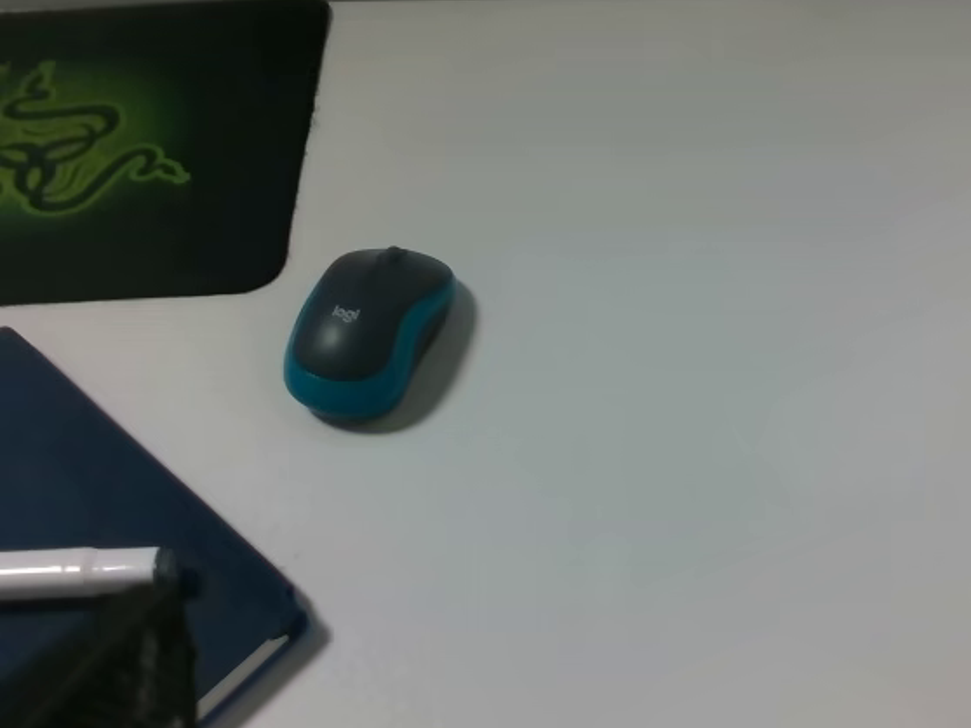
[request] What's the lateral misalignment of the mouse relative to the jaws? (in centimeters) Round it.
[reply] Just about 8 cm left.
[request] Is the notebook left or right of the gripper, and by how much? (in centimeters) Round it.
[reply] Close to 19 cm left.
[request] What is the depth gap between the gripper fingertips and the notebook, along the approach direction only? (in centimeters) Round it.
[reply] Roughly 27 cm.
